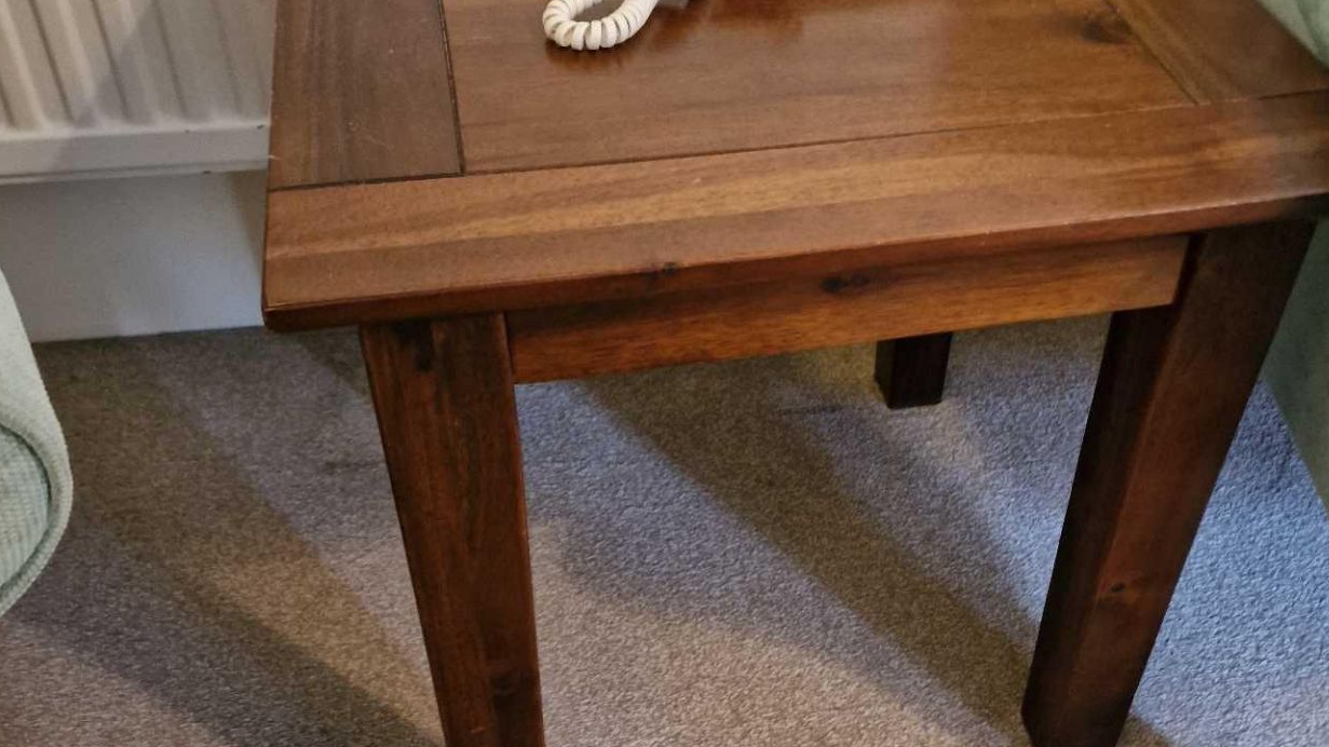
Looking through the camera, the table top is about 44 inches away.
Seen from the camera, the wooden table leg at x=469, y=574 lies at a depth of 45 inches.
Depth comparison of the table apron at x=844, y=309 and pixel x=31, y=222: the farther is pixel x=31, y=222.
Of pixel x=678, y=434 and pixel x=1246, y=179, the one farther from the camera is pixel x=678, y=434.
